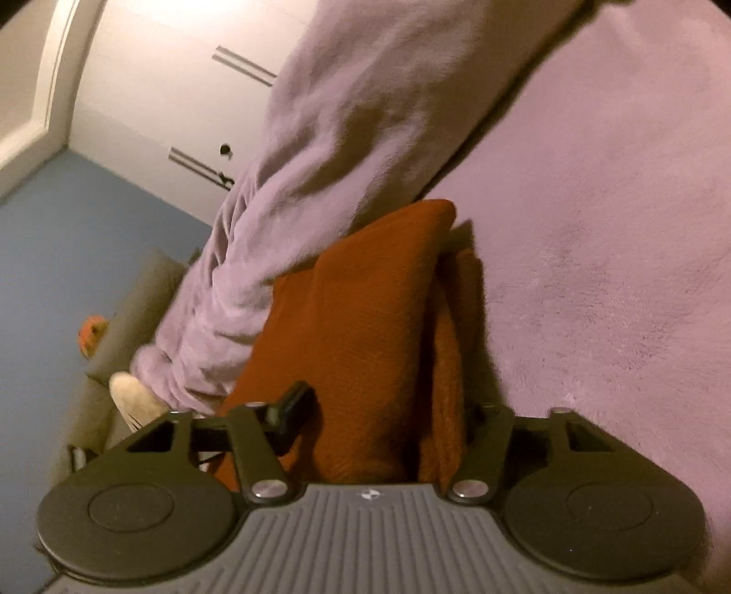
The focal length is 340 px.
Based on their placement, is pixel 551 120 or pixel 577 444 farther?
pixel 551 120

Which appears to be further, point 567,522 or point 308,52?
point 308,52

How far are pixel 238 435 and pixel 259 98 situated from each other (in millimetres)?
2162

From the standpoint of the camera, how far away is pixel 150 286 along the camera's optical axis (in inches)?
62.42

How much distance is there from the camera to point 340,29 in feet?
0.624

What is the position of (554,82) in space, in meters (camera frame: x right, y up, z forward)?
(0.107, 0.132, 0.145)

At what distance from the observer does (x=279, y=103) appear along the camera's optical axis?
27.0cm

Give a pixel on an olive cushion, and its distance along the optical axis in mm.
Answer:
(132, 310), 1449 mm

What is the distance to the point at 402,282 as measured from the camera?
0.386 ft

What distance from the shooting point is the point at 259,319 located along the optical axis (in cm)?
35.7

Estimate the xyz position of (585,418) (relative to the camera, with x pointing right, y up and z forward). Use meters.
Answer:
(0.060, -0.030, 0.078)

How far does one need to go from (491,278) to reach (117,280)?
7.295 ft

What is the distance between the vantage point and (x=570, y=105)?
12.8 cm

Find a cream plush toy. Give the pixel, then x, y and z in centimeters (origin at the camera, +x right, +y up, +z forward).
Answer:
(132, 392), at (-50.3, -17.6, 57.5)

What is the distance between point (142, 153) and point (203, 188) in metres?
0.593

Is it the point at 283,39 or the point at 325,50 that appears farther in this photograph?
the point at 283,39

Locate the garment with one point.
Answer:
[365,320]

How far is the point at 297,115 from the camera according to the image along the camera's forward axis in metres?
0.259

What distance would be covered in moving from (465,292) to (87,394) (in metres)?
1.687

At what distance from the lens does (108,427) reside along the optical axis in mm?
1105
